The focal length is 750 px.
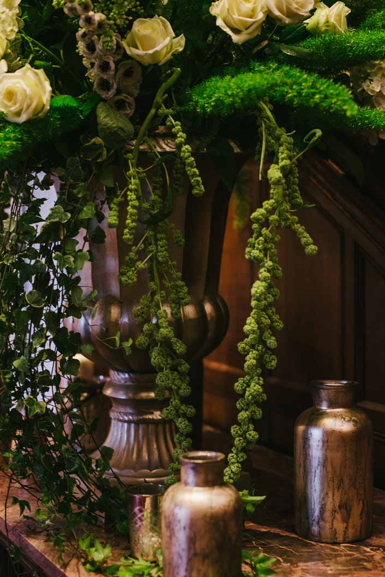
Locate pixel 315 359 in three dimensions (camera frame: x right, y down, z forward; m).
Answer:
(0.25, 0.14, 1.50)

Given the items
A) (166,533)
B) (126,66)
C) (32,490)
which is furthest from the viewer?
(32,490)

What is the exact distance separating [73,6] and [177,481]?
656mm

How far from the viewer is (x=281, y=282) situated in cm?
157

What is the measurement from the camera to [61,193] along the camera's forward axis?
1061 millimetres

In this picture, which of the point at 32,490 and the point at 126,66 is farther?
the point at 32,490

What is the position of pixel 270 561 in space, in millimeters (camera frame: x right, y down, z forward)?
(98, 343, 940)

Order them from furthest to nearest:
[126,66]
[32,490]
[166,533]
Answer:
[32,490] > [126,66] > [166,533]

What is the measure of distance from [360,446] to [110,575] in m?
0.38

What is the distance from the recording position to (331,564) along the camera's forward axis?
99 centimetres

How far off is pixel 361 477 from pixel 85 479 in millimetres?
395

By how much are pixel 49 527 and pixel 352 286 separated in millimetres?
672

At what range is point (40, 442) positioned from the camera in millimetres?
1115

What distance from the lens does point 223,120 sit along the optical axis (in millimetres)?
1117

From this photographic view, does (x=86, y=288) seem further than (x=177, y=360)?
Yes

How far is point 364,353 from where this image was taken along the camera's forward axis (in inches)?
54.2

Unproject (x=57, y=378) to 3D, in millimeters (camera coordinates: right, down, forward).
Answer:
(-192, 129, 1079)

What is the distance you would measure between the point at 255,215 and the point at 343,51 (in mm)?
320

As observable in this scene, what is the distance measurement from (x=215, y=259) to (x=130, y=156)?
12.3 inches

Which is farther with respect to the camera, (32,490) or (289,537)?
(32,490)

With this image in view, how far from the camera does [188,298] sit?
40.8 inches

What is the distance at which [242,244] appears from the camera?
174cm

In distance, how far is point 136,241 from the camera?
1.17 metres
